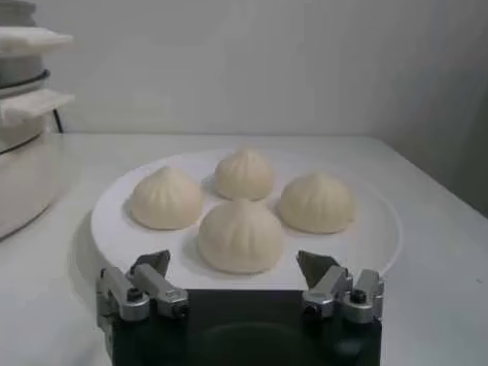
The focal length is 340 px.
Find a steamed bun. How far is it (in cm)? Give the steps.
Pixel: (316, 204)
Edge pixels: (316, 173), (316, 232)
Size in pixels = 232 - 173 = 59 px
Real size ≈ 6.1 cm
Distance from the camera = focal length * real size / size in pixels = 340 * 6.1 / 59 = 35.2 cm
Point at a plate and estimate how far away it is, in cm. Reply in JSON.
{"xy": [364, 247], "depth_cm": 33.1}
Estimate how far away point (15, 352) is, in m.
0.24
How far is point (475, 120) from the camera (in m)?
0.65
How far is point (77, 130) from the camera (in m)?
0.67
